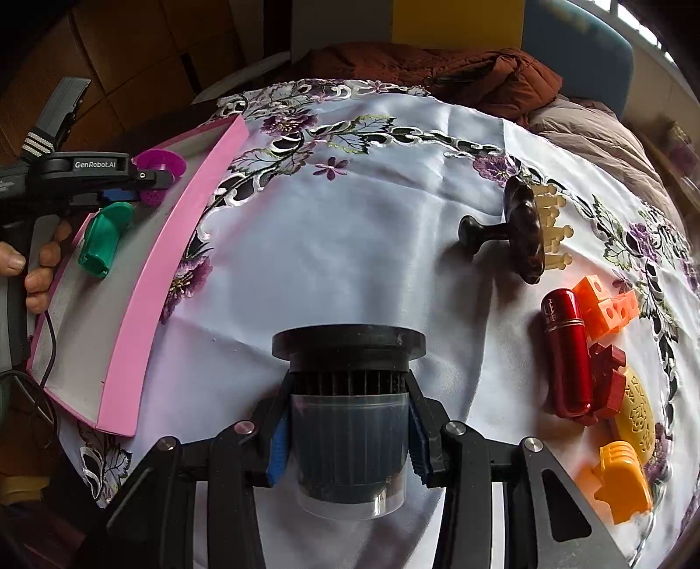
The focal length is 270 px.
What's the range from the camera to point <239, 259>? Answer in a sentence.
Point <239, 259> is at a depth of 0.16 meters.
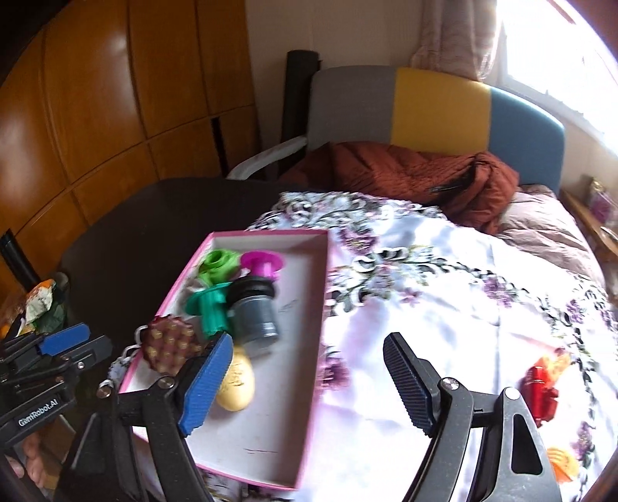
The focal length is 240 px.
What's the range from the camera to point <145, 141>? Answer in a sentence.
Point <145, 141> is at a depth of 0.71 meters.
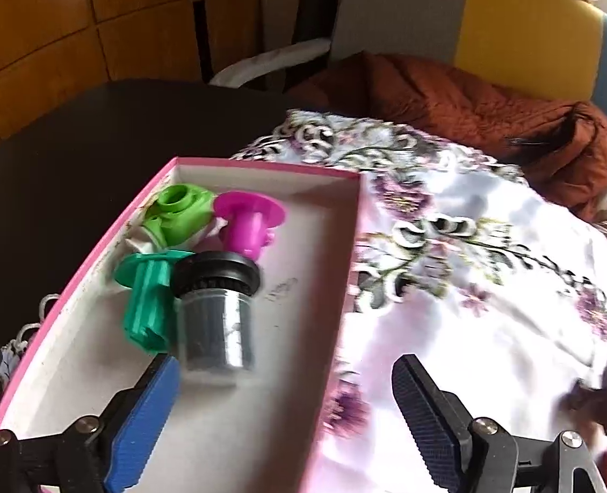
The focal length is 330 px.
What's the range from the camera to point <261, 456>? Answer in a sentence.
Point <261, 456> is at a depth of 0.15 meters.
